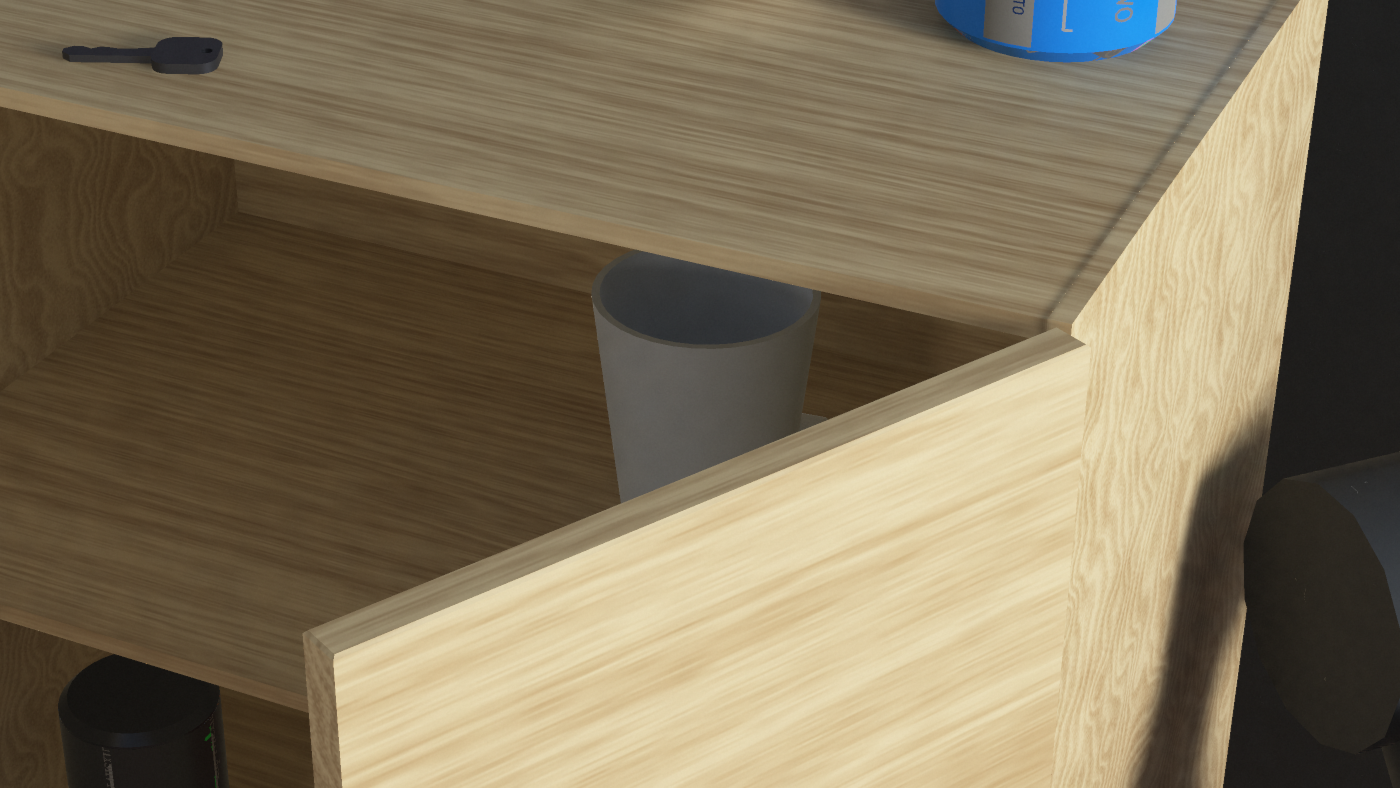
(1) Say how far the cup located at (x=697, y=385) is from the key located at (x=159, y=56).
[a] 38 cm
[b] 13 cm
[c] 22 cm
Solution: c
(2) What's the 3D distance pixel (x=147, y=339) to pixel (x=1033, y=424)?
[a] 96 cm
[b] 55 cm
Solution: b
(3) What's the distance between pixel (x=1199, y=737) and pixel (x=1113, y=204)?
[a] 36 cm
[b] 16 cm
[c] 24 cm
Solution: a
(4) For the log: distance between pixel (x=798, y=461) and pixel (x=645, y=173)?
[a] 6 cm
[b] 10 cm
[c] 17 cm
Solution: c
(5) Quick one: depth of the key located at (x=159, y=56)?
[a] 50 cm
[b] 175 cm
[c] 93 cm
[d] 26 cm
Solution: c
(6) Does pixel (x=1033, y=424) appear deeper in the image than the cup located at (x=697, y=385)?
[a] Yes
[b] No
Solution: b
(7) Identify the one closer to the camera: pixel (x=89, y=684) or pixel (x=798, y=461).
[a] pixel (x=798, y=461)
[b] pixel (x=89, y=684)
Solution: a
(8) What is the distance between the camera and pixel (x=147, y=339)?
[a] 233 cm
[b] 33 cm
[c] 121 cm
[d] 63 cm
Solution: c
